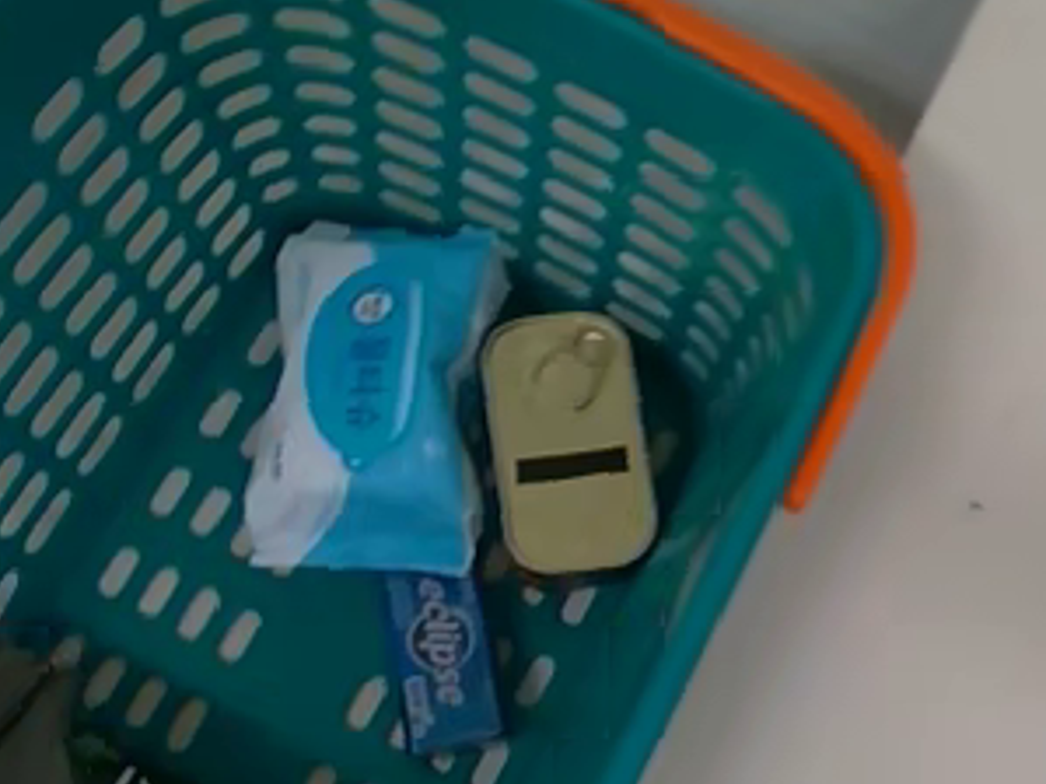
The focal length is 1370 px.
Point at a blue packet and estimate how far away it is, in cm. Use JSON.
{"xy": [365, 481], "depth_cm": 49.3}
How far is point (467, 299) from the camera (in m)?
0.516
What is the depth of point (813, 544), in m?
0.417
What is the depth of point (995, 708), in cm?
41.1
